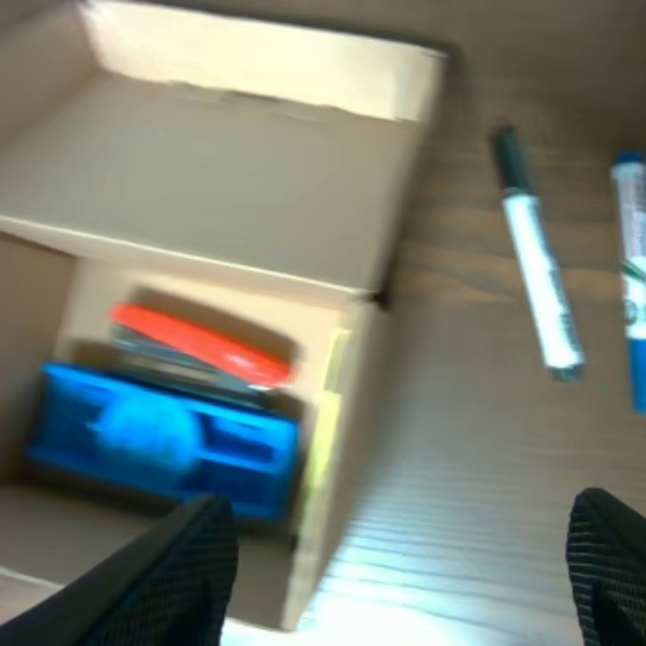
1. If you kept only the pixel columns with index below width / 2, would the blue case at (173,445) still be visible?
yes
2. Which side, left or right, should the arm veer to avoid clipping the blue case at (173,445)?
right
